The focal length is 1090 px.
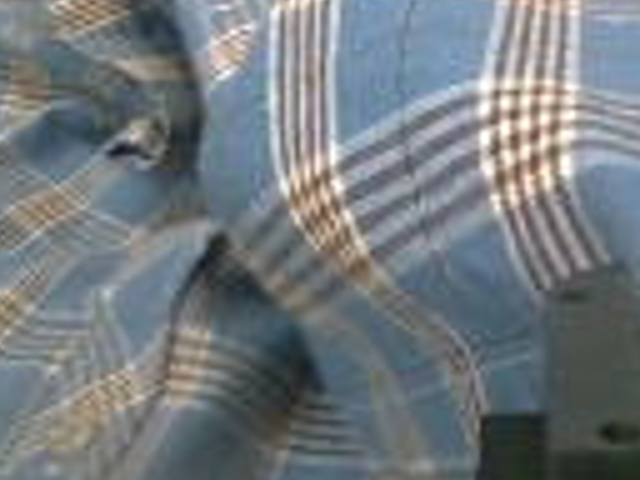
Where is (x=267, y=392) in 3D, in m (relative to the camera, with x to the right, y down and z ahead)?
(-0.011, 0.035, 0.256)

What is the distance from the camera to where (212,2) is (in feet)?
0.85

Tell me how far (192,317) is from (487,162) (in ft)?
0.33

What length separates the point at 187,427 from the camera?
24.6 centimetres

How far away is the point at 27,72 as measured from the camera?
1.205ft

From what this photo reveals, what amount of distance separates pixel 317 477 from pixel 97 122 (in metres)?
0.15

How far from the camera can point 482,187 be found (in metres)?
0.18

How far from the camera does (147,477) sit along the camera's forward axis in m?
0.24

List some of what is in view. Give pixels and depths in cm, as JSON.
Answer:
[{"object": "shirt", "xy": [492, 162], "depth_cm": 17.8}]

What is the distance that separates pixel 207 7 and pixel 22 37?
0.399 feet

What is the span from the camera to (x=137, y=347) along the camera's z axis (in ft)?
0.86

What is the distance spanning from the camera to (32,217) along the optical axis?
32.8 cm

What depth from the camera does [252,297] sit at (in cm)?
26.0

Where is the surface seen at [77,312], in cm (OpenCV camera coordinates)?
(-5.7, 1.8, 28.5)
